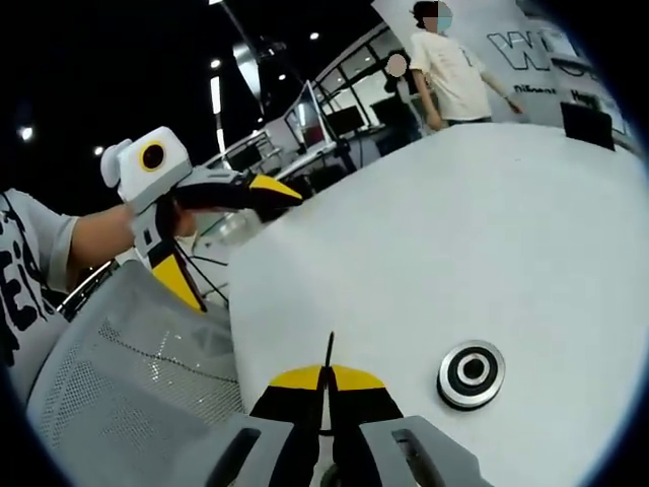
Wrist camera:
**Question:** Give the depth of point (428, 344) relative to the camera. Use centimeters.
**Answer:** ~13.5 cm

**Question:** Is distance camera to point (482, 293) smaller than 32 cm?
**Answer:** Yes

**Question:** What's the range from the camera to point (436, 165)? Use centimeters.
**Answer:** ~41.7 cm

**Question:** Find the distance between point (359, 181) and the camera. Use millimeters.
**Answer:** ~559 mm

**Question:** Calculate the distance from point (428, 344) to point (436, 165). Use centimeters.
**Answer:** ~43.2 cm

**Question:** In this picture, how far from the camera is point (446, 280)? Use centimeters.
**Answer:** ~17.2 cm

